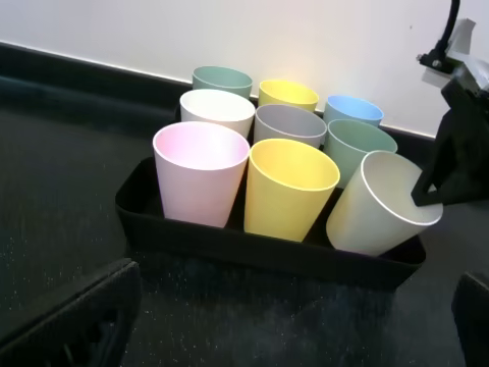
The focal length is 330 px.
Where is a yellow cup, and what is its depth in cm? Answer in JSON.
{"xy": [287, 189], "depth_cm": 25.9}
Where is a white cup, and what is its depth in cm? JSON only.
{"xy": [379, 204], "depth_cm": 25.9}
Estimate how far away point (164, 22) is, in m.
0.487
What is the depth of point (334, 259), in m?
0.285
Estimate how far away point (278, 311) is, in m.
0.264
